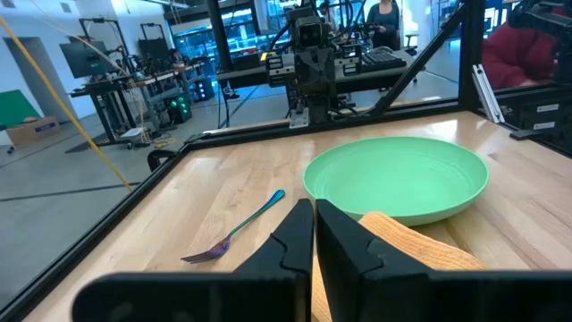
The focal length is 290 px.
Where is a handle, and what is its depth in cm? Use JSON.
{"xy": [279, 193], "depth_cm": 48.5}
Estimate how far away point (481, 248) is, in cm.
30.3
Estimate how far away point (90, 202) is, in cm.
263.7
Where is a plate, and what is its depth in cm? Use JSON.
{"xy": [414, 178], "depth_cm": 43.9}
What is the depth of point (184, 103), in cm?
465.3
